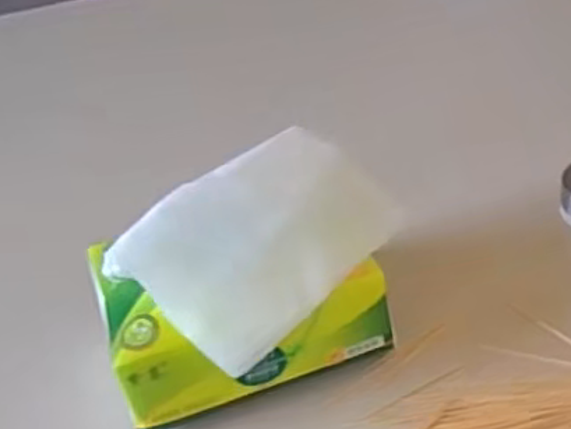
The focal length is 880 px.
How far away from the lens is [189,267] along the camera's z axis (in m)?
0.364

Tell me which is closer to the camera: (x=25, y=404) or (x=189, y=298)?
(x=189, y=298)

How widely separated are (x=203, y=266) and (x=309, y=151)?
8.6cm

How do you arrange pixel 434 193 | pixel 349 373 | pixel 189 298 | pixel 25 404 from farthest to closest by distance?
pixel 434 193 → pixel 25 404 → pixel 349 373 → pixel 189 298

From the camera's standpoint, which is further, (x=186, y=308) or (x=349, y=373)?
(x=349, y=373)

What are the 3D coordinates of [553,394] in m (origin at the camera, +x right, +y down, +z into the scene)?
(0.116, 0.079, 0.372)

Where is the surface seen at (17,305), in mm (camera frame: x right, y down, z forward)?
(-158, 54, 553)

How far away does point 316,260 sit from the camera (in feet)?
1.233

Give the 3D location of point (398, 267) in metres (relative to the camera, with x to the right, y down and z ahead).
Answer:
(0.067, 0.032, 0.519)

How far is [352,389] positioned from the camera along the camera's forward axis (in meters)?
0.402

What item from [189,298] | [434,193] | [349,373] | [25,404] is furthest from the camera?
[434,193]

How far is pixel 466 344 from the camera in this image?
406 millimetres

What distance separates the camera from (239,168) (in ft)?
1.302

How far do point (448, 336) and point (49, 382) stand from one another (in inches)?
9.60

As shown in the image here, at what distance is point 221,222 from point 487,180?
30.4cm

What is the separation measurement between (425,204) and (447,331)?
21.2 centimetres

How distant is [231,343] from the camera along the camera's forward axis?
0.367 metres

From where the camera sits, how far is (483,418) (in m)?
0.370

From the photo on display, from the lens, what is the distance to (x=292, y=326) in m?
0.374

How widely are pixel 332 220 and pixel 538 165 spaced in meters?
0.275

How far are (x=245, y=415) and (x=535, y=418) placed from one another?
13.0cm

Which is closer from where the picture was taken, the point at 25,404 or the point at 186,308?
the point at 186,308

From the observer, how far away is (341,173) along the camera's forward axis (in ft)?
1.360
